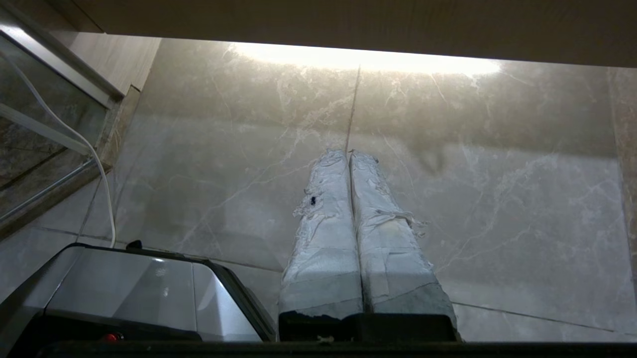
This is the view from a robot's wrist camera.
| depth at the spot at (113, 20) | 23.0 in. |
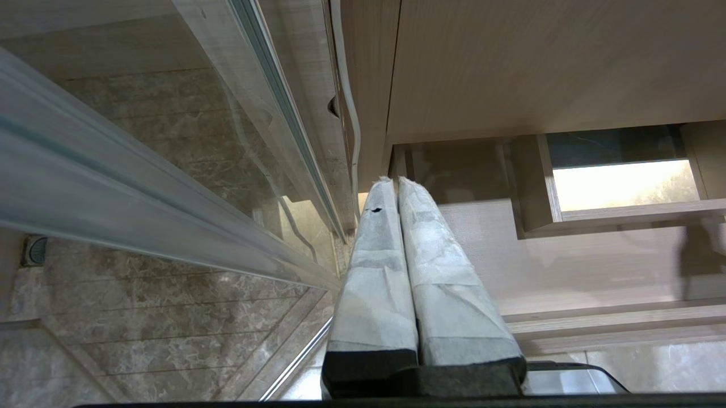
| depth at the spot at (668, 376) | 35.9 in. |
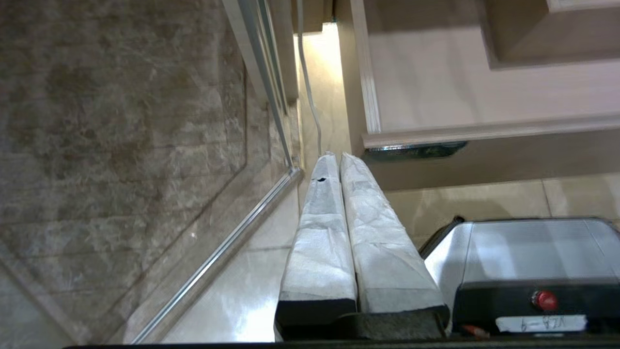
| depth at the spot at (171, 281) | 25.4 in. |
